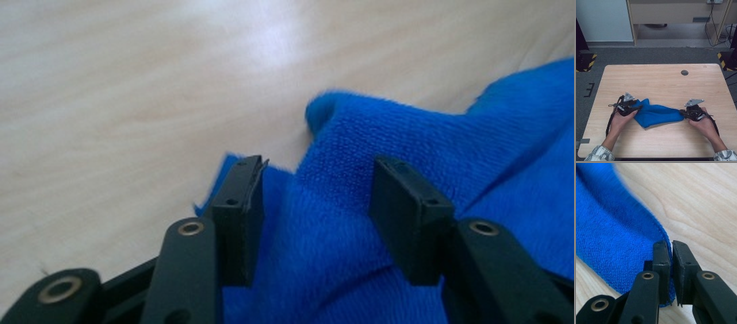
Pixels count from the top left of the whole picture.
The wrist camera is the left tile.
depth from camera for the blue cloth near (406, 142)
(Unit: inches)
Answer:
Roughly 4.6 inches.
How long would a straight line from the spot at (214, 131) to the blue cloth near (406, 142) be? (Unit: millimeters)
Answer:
Roughly 103 millimeters.
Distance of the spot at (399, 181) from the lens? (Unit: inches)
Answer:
Roughly 3.3 inches.
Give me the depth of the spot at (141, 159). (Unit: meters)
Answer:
Roughly 0.156 meters.
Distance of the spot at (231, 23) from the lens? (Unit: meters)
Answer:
Roughly 0.223 meters.
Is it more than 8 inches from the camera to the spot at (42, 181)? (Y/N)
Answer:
N.
